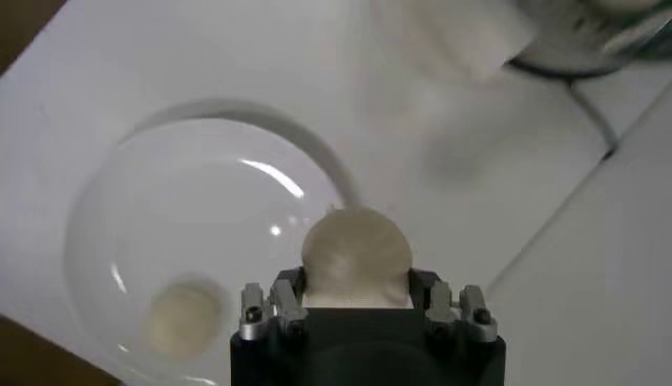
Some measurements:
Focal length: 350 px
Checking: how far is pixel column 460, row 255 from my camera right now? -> 19 in
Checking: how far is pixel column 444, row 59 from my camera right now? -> 15 in
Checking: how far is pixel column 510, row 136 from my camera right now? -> 19 in
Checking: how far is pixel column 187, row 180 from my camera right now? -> 15 in
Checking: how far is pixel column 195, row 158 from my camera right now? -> 15 in
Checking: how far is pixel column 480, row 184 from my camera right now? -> 19 in
